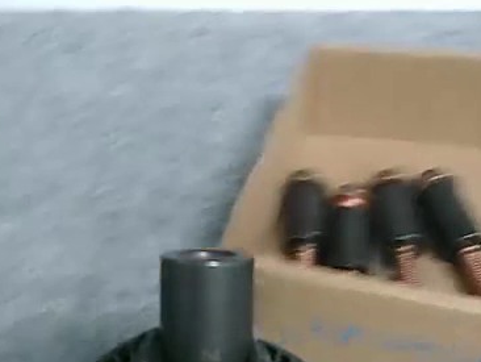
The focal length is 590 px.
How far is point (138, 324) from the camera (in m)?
0.238
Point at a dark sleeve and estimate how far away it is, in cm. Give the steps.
Position in the image: (205, 331)
Edges: (162, 345), (254, 346)
Apparent size = sqrt((254 - 162)^2 + (346 - 345)^2) = 92 px
Real size ≈ 1.9 cm
Distance from the camera = focal length * real size / apparent size = 590 * 1.9 / 92 = 12.2 cm
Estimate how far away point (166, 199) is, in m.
0.292
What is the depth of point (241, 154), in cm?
31.3
